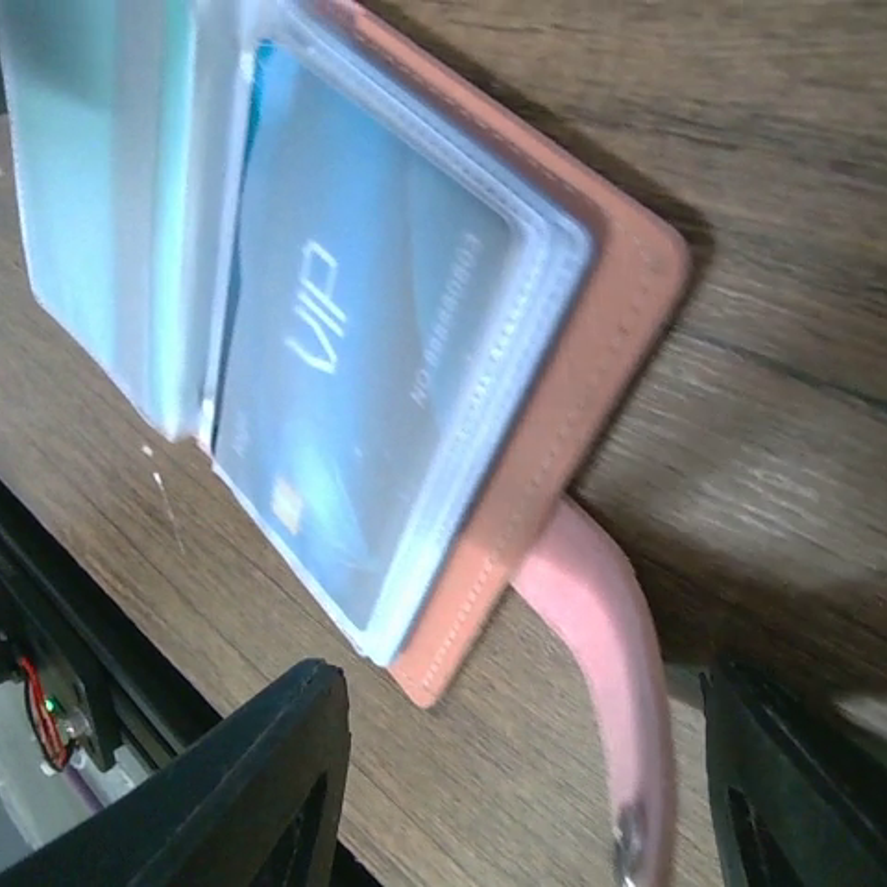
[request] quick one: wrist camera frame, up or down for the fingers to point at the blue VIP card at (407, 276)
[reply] Up
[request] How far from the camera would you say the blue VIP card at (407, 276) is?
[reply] 9.9 cm
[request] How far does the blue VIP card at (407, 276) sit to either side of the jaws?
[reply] Left 1.7 cm
